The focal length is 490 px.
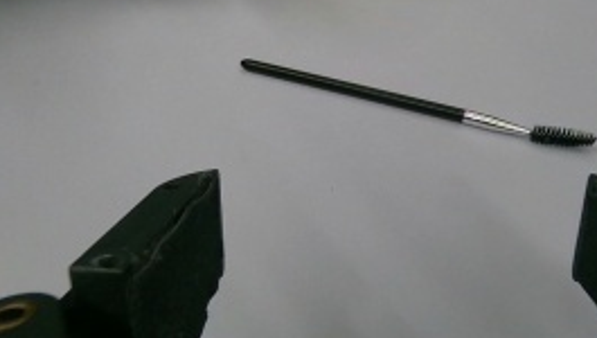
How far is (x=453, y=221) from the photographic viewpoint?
0.185 metres

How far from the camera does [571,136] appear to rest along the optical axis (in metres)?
0.198

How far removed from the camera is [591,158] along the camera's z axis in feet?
0.639

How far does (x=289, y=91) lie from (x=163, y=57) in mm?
76

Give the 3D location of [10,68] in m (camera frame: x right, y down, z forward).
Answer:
(-0.152, -0.054, 0.276)

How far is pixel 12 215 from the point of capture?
21.3 centimetres

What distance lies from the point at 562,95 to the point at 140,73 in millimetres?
210

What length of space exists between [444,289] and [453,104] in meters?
0.094

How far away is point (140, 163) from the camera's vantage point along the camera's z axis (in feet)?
0.731

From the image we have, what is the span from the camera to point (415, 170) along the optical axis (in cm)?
20.3

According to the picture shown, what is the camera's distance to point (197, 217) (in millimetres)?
86

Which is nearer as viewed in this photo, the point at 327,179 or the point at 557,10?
the point at 327,179

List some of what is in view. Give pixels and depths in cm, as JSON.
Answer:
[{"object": "mascara wand", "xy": [413, 102], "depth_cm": 22.2}]

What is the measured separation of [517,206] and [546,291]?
3.6 centimetres

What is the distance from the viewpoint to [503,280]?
167mm

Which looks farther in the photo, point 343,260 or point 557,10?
point 557,10

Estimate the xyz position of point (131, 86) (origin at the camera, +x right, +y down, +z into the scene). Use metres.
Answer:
(-0.083, -0.042, 0.256)
